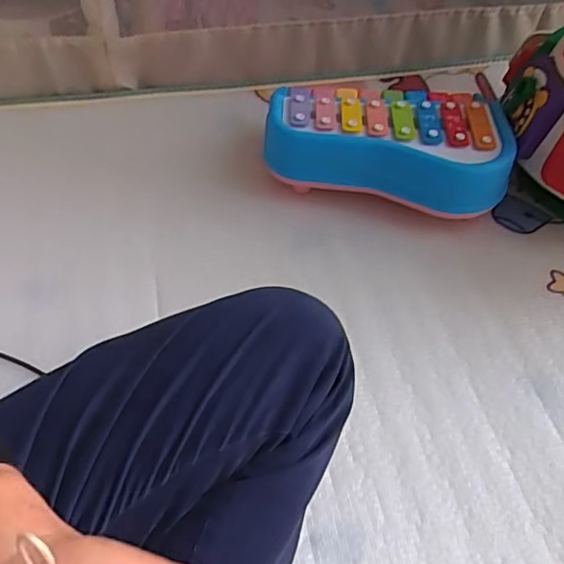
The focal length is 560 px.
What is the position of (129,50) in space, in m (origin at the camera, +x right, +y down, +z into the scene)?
(-0.221, -0.337, 0.822)

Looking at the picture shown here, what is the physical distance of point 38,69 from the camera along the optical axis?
31.55 inches

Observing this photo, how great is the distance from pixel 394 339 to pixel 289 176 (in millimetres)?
261

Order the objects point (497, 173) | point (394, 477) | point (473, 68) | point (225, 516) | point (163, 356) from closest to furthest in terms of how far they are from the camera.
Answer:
1. point (225, 516)
2. point (163, 356)
3. point (394, 477)
4. point (497, 173)
5. point (473, 68)

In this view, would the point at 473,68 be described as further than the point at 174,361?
Yes

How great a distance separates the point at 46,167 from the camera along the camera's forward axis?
0.843 m

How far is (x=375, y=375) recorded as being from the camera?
60.0cm

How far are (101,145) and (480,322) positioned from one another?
1.949 feet

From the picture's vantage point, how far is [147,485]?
34.4cm

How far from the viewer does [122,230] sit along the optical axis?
0.851 m

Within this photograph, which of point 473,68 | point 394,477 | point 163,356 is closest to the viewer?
point 163,356

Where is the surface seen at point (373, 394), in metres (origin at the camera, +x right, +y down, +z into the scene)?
(0.095, 0.116, 0.583)

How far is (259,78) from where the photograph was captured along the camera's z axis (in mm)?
906

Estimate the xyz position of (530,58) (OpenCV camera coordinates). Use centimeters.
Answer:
(34.6, -31.0, 78.6)

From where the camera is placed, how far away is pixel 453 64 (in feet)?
3.196

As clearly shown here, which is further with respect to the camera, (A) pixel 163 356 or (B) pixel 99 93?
(B) pixel 99 93

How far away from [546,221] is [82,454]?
2.166 ft

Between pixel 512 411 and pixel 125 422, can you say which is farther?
pixel 512 411

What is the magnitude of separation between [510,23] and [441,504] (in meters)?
0.785

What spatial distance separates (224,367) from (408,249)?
40.5 cm

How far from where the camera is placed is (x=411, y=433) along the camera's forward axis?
1.817ft

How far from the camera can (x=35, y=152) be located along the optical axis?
84.5 centimetres

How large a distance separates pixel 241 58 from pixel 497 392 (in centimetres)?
62.0
